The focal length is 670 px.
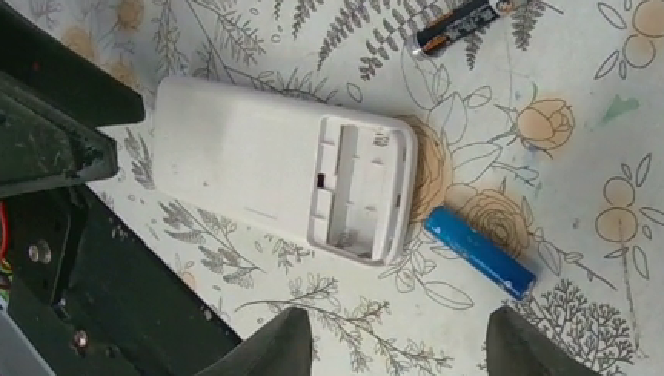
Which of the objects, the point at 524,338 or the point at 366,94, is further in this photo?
the point at 366,94

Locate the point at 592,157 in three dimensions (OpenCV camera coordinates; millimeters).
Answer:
(80, -10, 199)

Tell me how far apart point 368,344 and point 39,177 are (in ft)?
0.431

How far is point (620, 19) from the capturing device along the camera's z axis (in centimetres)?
19.1

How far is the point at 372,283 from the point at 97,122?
6.00 inches

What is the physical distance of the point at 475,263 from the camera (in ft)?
0.711

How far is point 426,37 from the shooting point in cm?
22.3

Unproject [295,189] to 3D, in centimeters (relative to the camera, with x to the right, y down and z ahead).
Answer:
(-1.3, 0.1, 25.5)

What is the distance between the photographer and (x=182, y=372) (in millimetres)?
340

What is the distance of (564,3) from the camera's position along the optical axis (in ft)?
0.661

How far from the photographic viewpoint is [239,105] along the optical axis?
10.69 inches

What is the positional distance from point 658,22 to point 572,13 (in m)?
0.026

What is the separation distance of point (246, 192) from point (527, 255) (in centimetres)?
11.6

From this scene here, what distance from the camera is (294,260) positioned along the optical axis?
28.3cm

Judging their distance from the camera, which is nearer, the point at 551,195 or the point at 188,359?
the point at 551,195

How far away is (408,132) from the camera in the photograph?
229mm

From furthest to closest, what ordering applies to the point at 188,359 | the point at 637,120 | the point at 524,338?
1. the point at 188,359
2. the point at 637,120
3. the point at 524,338

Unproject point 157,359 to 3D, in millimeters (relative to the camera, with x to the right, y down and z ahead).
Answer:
(-90, 90, 351)

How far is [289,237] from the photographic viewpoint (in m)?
0.259

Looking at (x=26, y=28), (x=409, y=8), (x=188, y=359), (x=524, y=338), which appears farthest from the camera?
(x=188, y=359)

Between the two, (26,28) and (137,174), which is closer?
(26,28)

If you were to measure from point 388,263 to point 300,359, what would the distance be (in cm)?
10.6

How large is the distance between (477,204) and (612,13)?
0.074m
